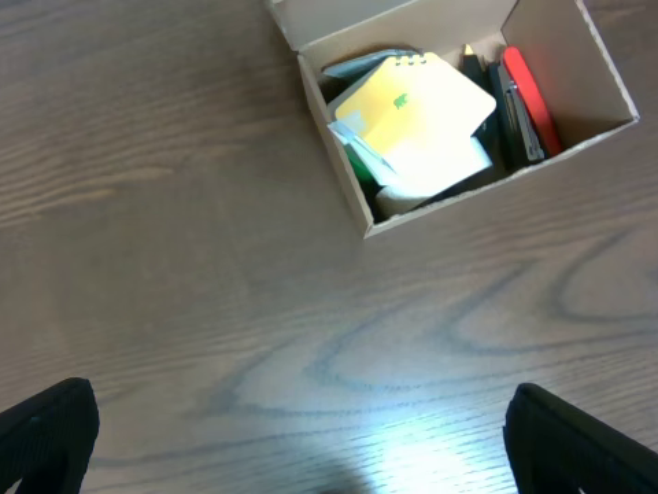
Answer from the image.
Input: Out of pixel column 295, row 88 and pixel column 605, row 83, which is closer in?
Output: pixel column 605, row 83
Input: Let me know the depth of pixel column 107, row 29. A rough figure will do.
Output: approx. 0.43 meters
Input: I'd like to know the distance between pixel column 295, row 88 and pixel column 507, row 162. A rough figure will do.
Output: approx. 0.20 meters
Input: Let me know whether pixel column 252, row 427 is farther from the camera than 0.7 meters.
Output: no
